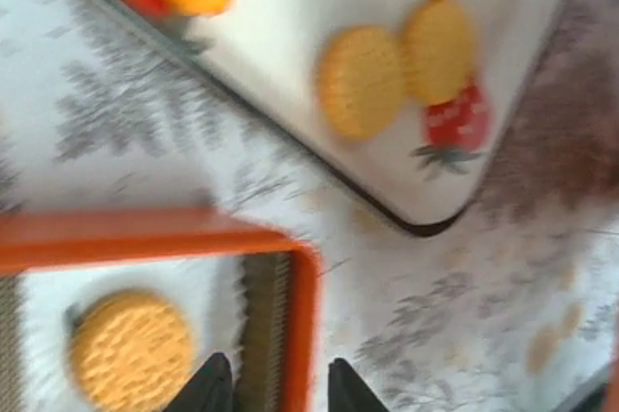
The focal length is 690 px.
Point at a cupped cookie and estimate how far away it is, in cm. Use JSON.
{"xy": [131, 353], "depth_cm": 25.9}
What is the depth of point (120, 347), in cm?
25.6
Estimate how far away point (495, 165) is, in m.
0.400
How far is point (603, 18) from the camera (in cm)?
43.5
